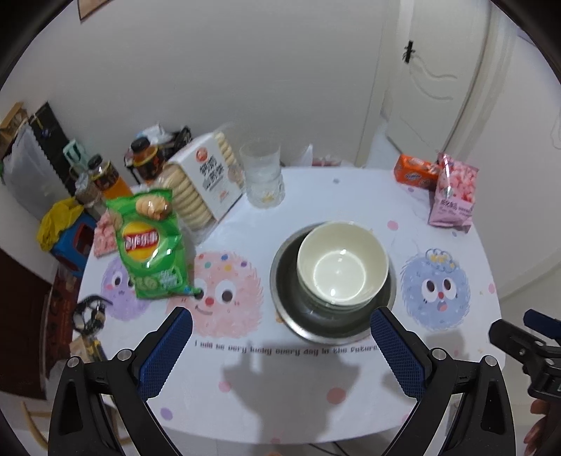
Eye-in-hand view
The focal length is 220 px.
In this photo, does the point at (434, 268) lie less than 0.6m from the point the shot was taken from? yes
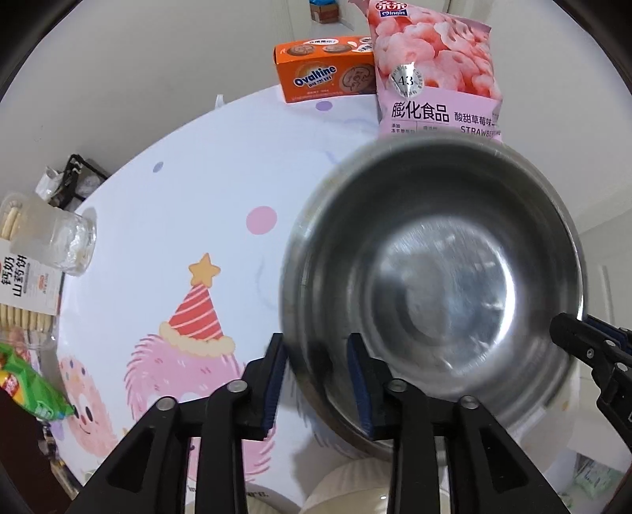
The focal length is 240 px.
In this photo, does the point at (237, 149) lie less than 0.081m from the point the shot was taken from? no
